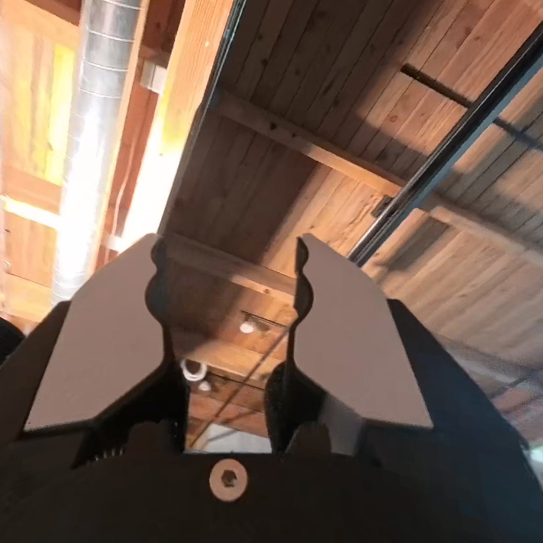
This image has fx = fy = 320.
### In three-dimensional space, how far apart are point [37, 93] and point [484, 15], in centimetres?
286.0 centimetres

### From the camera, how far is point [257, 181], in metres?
2.535 metres

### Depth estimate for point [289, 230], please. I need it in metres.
2.840 metres

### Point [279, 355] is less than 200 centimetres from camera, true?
no

